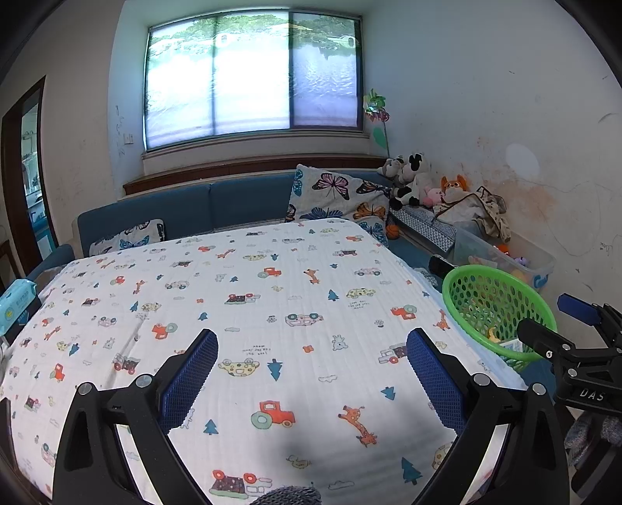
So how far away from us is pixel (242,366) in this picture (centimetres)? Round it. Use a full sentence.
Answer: In this image, the depth of pixel (242,366) is roughly 27 centimetres.
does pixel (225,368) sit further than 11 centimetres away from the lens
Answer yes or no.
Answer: Yes
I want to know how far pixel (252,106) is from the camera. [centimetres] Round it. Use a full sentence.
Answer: Pixel (252,106) appears at a camera distance of 172 centimetres.
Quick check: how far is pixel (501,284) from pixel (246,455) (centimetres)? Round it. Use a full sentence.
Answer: Pixel (501,284) and pixel (246,455) sit about 58 centimetres from each other.
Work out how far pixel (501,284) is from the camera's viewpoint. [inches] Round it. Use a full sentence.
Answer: The range from the camera to pixel (501,284) is 17 inches.
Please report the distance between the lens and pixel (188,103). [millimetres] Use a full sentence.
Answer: From the lens, pixel (188,103) is about 1549 millimetres away.
